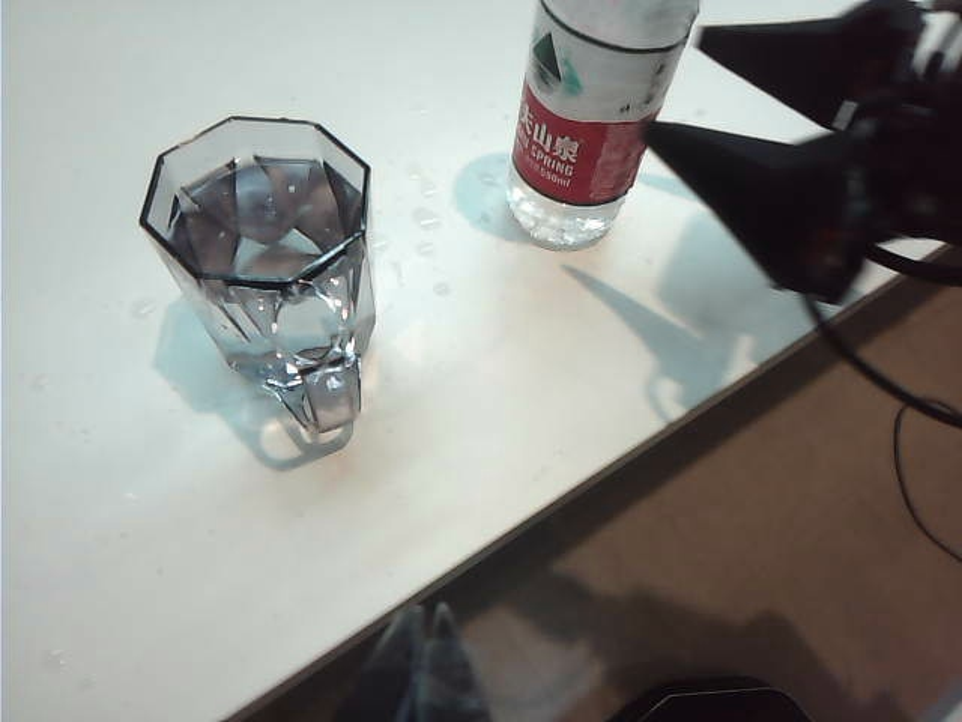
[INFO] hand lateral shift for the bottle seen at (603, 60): 2.0 inches right
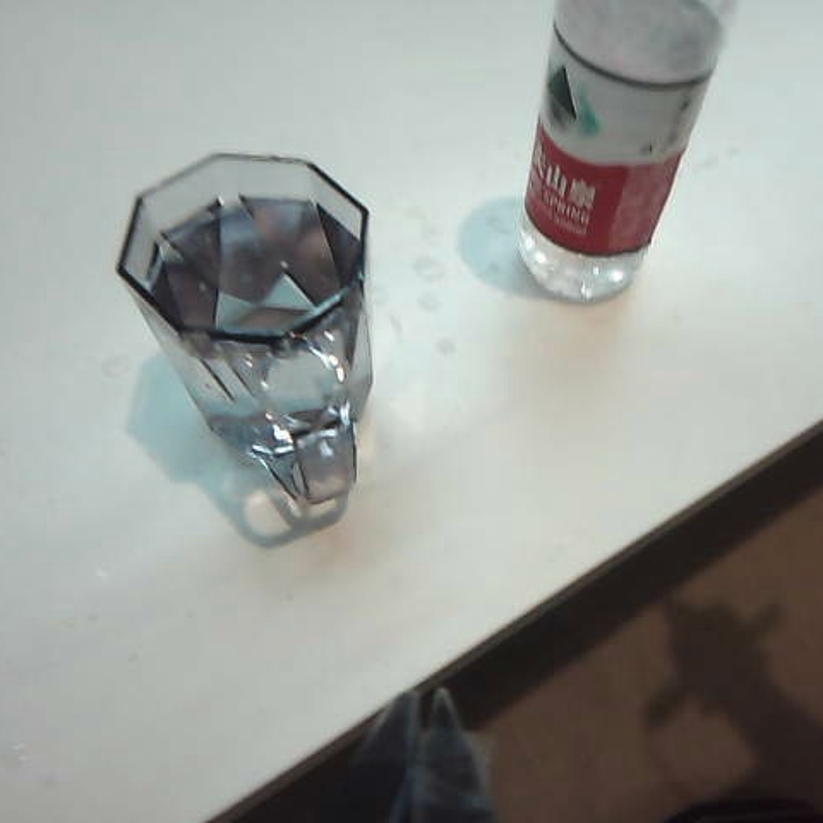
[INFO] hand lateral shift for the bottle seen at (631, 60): 2.2 inches right
